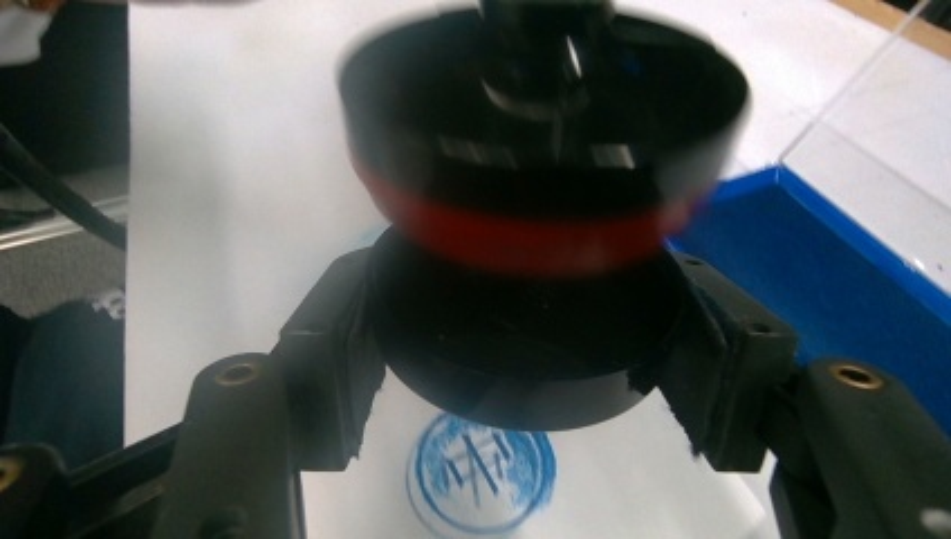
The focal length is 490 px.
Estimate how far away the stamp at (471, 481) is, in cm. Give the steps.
Real span ~ 4.2 cm
Edges: (409, 468), (548, 497)
Span in the image = sqrt((548 - 409)**2 + (497 - 468)**2) = 142 px
Distance from the camera = focal length * real span / span in the image = 490 * 4.2 / 142 = 14.5 cm
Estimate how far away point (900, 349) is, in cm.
16.4
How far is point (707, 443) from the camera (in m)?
0.08
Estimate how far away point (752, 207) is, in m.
0.21
